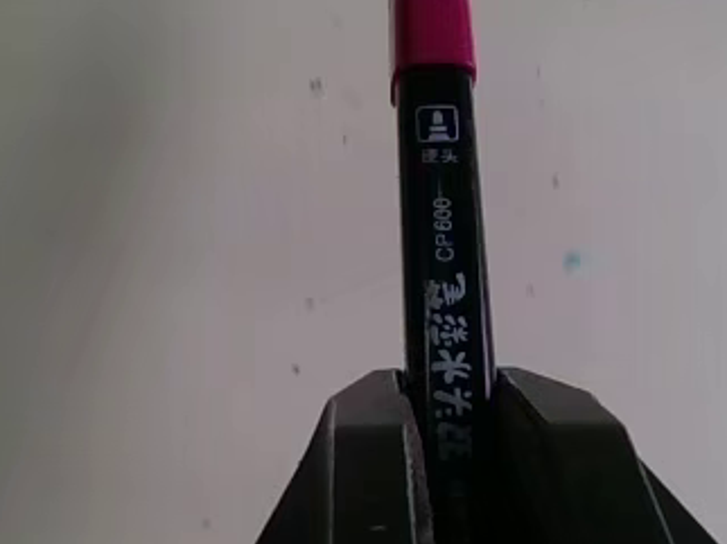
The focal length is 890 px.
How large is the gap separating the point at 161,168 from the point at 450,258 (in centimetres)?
8.0

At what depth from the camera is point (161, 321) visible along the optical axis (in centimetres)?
15.2

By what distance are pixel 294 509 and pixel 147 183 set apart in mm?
102

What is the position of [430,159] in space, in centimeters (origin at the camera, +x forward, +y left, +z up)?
(10.3, -0.7, 1.3)

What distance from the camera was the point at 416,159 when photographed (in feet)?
0.338

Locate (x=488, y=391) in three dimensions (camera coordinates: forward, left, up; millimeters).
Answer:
(90, -13, -12)

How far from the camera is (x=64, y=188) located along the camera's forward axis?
15.4 cm

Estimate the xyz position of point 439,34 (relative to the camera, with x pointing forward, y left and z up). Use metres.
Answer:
(0.108, -0.009, 0.028)

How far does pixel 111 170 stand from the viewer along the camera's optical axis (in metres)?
0.158

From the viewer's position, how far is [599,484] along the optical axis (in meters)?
0.069

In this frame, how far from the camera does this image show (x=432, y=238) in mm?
99

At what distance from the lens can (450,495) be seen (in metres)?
0.085

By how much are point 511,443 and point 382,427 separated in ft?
0.038

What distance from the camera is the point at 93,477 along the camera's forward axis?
0.138 m

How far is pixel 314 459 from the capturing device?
0.248ft
